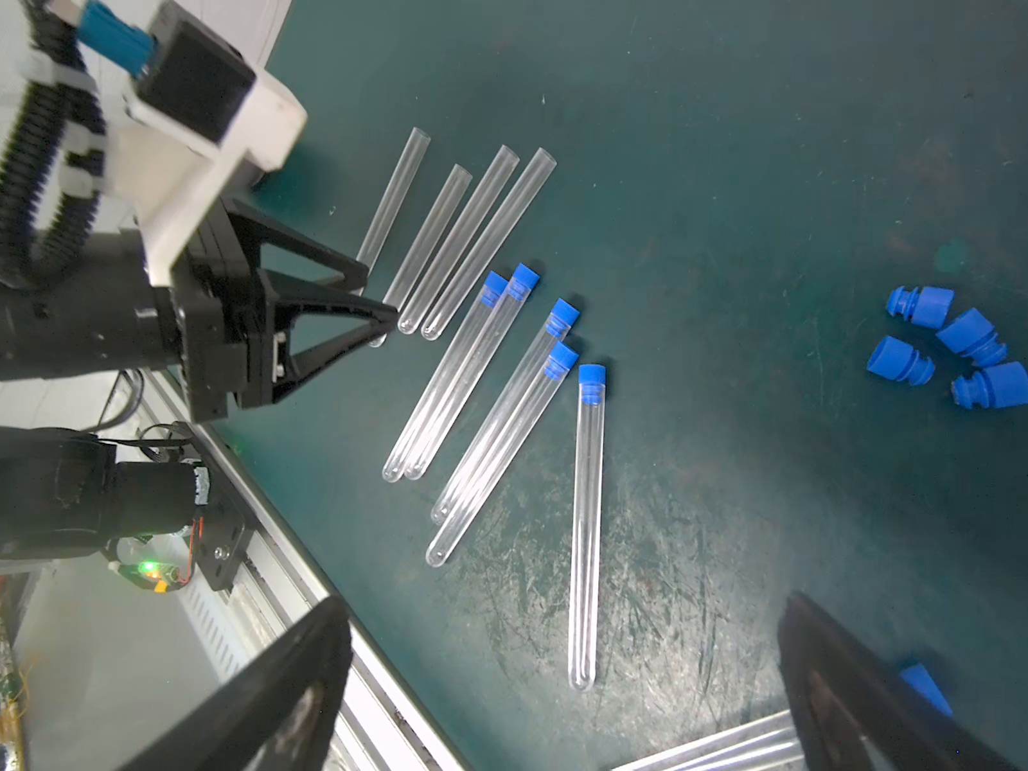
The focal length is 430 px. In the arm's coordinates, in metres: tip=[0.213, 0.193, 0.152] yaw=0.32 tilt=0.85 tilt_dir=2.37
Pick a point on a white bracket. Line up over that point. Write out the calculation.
White bracket: at (241, 134)
Where the gripper would land: (690, 558)
Gap right in the picture ≈ -0.114 m
Gap up in the picture ≈ 0.142 m
Picture right, in the arm's axes = (cos(yaw), sin(yaw)) = (cos(0.32), sin(0.32)) = (0.949, 0.315)
Picture up, in the arm's axes = (-sin(yaw), cos(yaw)) = (-0.315, 0.949)
Move = gap right × picture right + gap up × picture up = -0.114 × (0.949, 0.315) + 0.142 × (-0.315, 0.949) = (-0.153, 0.099) m
Goal = tip + move = (0.213, 0.193) + (-0.153, 0.099) = (0.060, 0.292) m
Distance to move = √((-0.153)² + 0.099²) = 0.182 m
Lined up already (within 0.02 m)? 0.182 ≥ 0.02, so no
